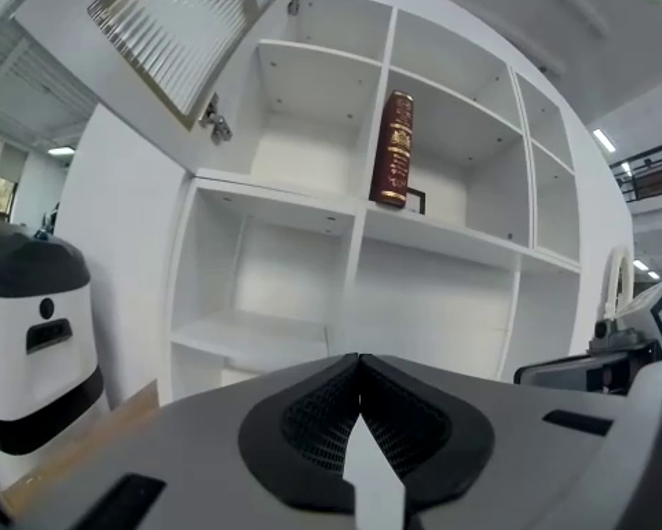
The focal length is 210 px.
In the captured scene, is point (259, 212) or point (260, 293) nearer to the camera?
point (259, 212)

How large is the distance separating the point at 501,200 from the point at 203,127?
26.73 inches

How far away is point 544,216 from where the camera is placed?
49.2cm

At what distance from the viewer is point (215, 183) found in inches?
11.49

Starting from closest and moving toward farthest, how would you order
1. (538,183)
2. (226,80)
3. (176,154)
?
1. (176,154)
2. (226,80)
3. (538,183)

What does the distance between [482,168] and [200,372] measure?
0.92 m

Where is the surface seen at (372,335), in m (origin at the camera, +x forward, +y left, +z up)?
(0.597, -0.120, -0.211)

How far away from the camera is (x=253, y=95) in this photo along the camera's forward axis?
0.38 metres

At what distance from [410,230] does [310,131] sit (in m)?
0.41

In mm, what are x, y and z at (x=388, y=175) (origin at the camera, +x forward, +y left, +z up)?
(291, -87, 137)

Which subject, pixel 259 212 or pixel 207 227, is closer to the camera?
pixel 207 227

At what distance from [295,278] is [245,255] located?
0.496 feet

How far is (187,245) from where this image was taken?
0.987 ft

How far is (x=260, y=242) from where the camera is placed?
22.30 inches

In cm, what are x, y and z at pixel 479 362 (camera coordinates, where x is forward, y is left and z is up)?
(61.2, -53.1, -37.1)

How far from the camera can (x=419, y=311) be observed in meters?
0.60

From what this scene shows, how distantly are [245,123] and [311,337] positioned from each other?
488mm

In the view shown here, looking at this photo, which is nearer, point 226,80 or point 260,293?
point 226,80

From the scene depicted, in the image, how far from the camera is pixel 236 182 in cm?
29.4

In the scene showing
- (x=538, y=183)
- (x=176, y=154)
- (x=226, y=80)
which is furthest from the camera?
(x=538, y=183)

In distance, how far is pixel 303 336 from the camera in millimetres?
423

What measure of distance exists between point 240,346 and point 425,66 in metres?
0.94

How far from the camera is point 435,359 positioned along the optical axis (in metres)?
0.60
